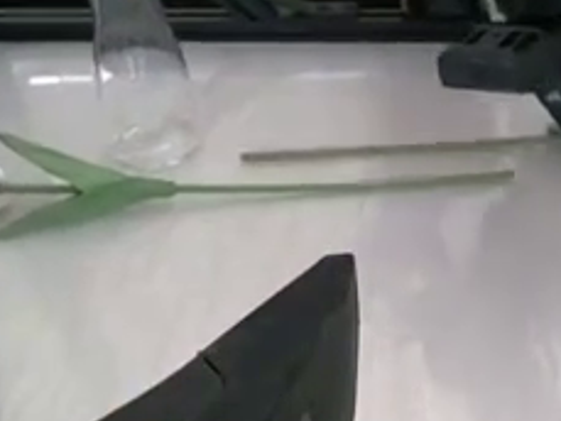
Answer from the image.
Q: Distance of the surface at (496, 62) from the lens?
A: 36.2 centimetres
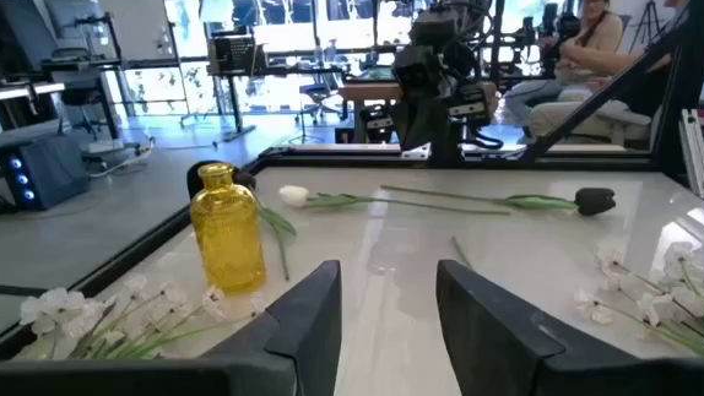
Q: Distance of the surface at (259, 112) from the lens?
A: 446.2 centimetres
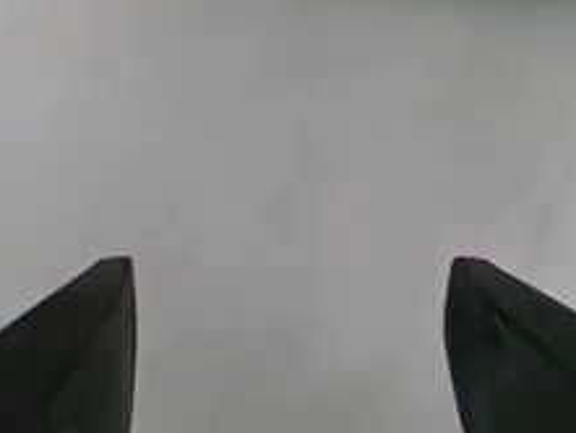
Q: Distance of the surface at (238, 82) from the lens?
A: 22.8 centimetres
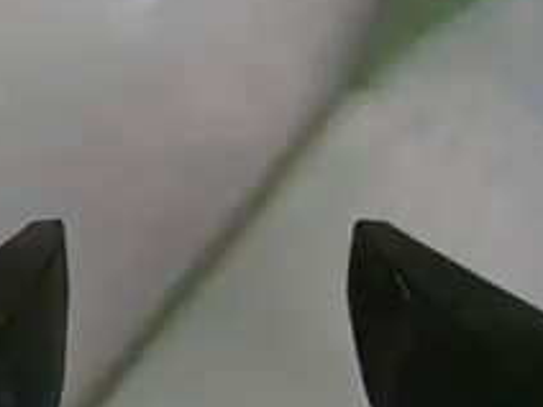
Q: Distance of the surface at (24, 134) from the lens?
A: 17.9 centimetres
